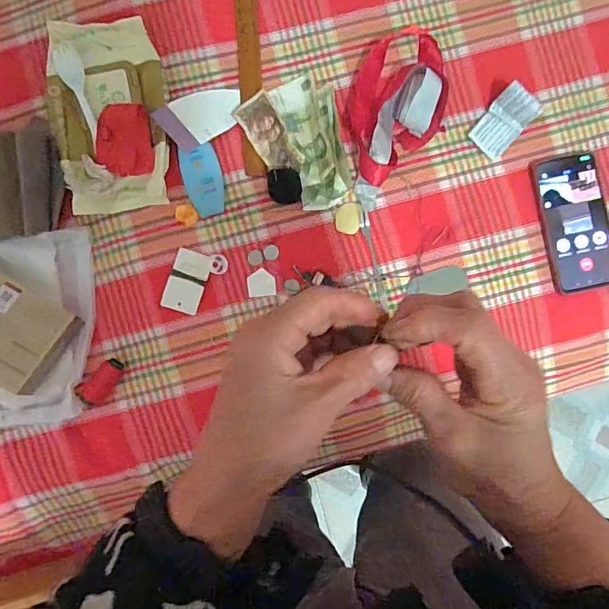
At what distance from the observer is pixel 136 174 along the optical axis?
532mm

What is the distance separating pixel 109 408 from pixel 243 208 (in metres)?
0.278

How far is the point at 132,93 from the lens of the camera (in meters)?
0.528

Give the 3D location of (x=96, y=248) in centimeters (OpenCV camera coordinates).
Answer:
(-24.5, -6.6, 54.9)

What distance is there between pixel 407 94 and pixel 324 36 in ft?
0.424

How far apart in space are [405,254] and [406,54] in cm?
24.7

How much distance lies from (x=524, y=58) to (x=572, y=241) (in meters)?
0.235

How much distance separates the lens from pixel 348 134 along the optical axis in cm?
55.3

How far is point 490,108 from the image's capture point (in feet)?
1.825

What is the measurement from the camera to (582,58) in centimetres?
57.0

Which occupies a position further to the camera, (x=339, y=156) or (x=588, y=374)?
(x=588, y=374)

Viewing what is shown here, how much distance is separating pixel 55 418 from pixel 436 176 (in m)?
0.529

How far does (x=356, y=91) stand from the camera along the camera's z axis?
55.5 centimetres

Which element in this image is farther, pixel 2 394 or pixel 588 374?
pixel 588 374

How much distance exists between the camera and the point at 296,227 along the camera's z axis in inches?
21.63

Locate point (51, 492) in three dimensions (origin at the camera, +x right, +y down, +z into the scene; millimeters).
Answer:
(-298, 222, 553)

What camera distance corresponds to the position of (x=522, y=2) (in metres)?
0.567

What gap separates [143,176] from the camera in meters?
0.534

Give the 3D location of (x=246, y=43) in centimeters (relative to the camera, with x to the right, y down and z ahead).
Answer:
(-6.9, -31.2, 55.1)

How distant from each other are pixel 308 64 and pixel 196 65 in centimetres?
13.4
